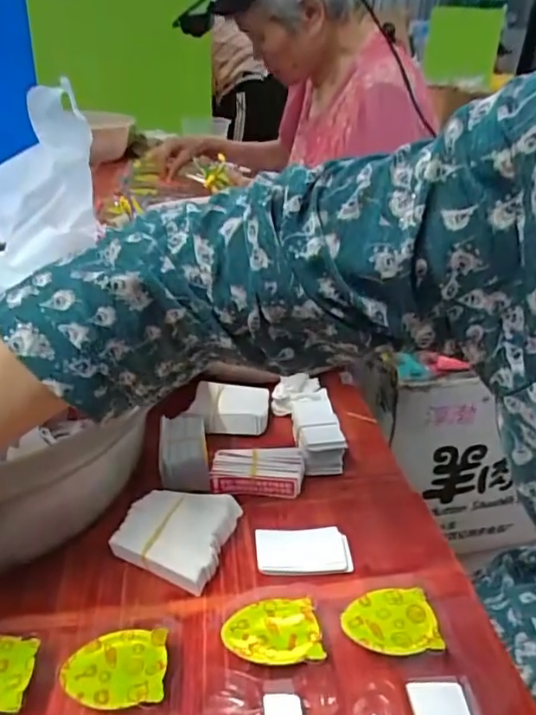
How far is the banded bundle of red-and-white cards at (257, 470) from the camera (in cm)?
41.7
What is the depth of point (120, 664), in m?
0.279
